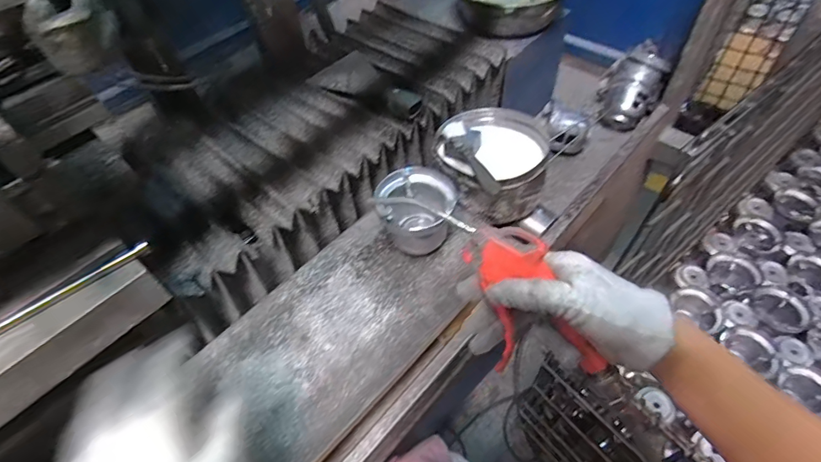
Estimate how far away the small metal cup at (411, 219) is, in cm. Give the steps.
Edge pixels: (416, 166), (416, 256)
True size ≈ 11.2 cm
Size in pixels = 256 - 166 = 90 px
Focal length ≈ 440 px
Distance = focal length · true size / size in pixels = 440 · 11.2 / 90 = 54.8 cm
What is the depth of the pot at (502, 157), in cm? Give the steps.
Edge pixels: (432, 150), (550, 150)
True size ≈ 16.2 cm
Size in pixels = 550 - 432 = 118 px
Distance = focal length · true size / size in pixels = 440 · 16.2 / 118 = 60.4 cm
